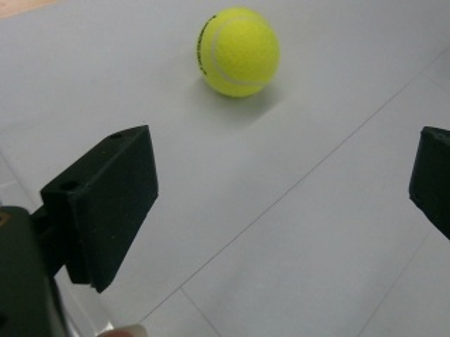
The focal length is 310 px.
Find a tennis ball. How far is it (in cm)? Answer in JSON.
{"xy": [238, 45], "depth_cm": 21.5}
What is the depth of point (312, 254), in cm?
20.0
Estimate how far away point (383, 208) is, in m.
0.227
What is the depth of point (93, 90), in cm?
24.7
